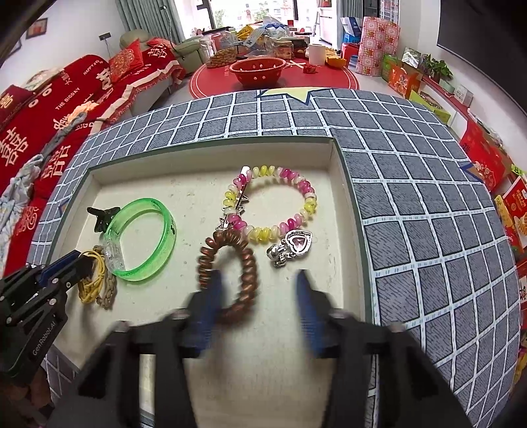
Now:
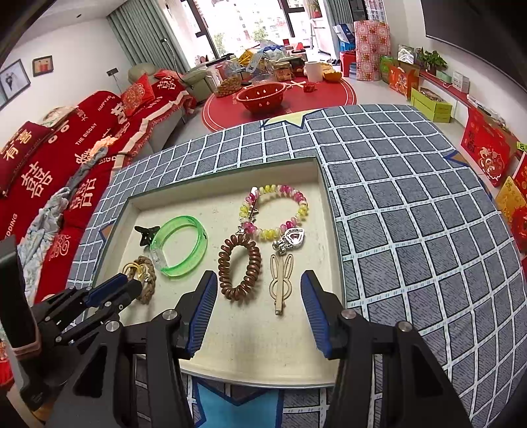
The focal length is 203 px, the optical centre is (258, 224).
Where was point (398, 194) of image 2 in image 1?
[419, 201]
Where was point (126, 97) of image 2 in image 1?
[115, 62]
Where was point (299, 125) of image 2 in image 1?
[303, 101]
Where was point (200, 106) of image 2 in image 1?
[188, 78]
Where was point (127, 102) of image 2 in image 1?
[114, 68]
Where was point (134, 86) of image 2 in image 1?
[124, 51]
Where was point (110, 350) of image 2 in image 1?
on the gripper
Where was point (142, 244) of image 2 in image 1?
[96, 229]
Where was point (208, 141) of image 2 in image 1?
[191, 107]
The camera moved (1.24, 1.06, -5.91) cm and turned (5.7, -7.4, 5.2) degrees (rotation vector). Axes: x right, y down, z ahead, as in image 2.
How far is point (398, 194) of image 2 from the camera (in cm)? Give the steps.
Same point in image 1: (419, 201)
Lens distortion: too large to triangulate
Depth ≈ 18.9 cm
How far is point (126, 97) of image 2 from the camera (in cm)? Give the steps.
Same point in image 1: (115, 62)
Lens distortion: too large to triangulate
Depth ≈ 146.9 cm
